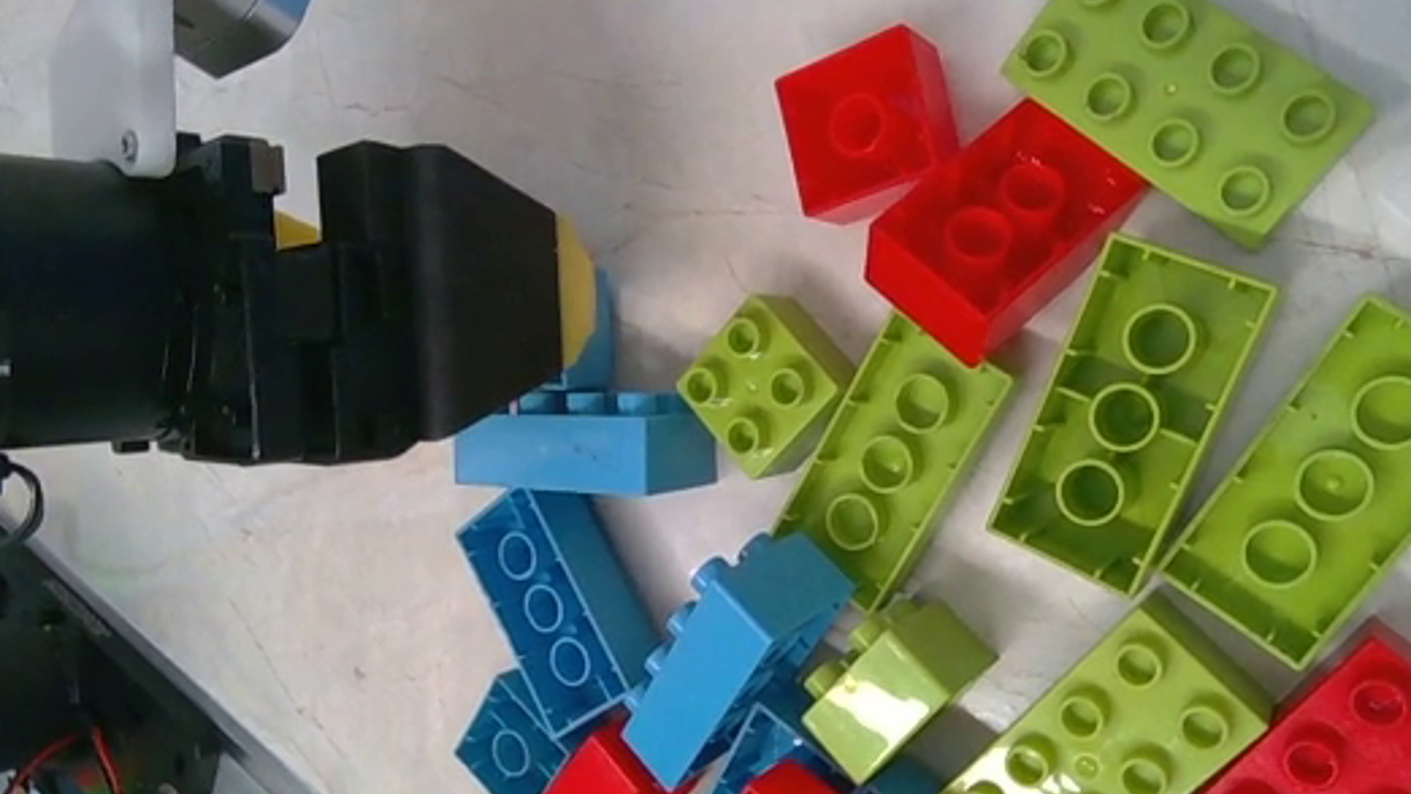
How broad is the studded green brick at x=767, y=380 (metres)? 0.030 metres
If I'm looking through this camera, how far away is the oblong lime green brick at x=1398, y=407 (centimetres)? 19.0 centimetres
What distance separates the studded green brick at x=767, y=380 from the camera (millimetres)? 242 millimetres
